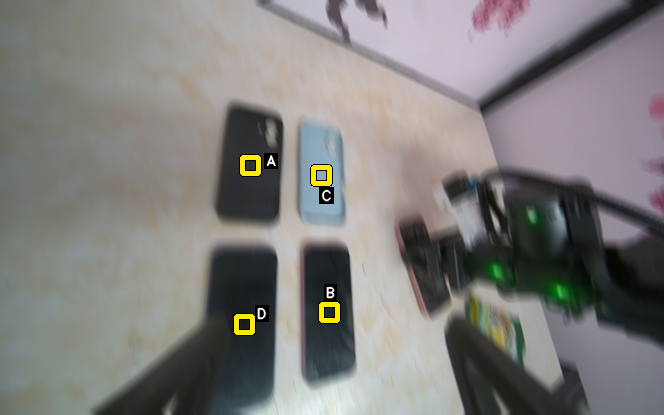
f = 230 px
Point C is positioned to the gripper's left.
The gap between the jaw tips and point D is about 7.6 inches.
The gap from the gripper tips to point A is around 9.9 inches.
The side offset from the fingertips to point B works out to 0.2 inches left.
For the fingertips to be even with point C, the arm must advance 10.8 inches.
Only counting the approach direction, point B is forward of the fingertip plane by 5.6 inches.
